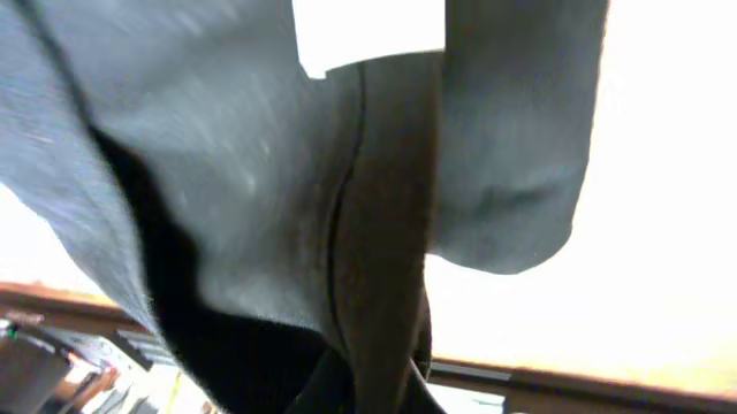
Prompt: How far off is point x=517, y=323 from whoever took this picture? Use cm.
Response: About 19.9 centimetres.

Prompt: Tell me the distance between the camera and point x=141, y=358. Use cm.
Response: 33.9 centimetres, roughly.

Prompt: how far apart point x=602, y=308 and point x=504, y=109
Use cm.
Response: Roughly 12.2 centimetres in a straight line.

Prompt: Depth order question: does point x=341, y=363 come after point x=665, y=305 going away from the camera?
Response: no

